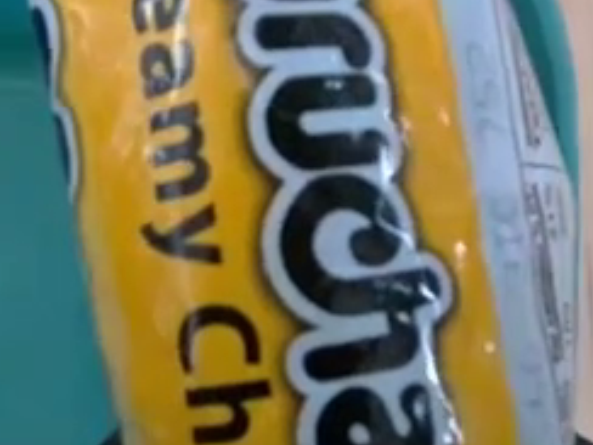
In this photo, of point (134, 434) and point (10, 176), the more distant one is point (10, 176).
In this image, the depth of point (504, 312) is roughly 62 mm.
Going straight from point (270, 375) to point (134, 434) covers 12 mm.
